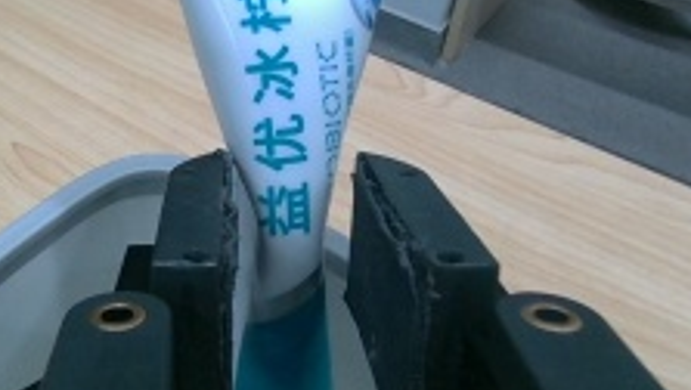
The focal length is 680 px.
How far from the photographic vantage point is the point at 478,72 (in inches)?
57.78

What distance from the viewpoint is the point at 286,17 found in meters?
0.085

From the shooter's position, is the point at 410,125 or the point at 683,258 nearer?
the point at 683,258

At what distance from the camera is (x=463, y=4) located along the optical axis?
4.525 feet

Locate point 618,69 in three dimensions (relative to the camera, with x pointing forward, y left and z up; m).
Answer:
(1.545, -0.575, 0.272)

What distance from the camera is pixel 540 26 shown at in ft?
5.355

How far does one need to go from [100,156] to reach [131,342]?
0.263 m

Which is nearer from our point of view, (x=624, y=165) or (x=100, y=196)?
(x=100, y=196)

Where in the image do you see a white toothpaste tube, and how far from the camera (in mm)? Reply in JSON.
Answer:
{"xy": [283, 60], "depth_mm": 85}

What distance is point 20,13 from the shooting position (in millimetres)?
381

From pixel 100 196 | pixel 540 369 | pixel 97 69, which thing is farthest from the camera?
pixel 97 69

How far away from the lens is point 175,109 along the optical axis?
0.340m

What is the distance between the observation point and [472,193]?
1.077ft

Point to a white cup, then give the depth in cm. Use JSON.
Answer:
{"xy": [29, 273], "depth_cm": 13.8}

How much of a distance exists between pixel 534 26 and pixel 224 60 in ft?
5.410

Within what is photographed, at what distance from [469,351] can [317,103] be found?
35 mm

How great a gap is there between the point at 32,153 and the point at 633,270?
0.896 feet

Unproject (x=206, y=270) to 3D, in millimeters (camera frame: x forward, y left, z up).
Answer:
(73, 15, -8)

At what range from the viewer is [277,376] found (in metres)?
0.095
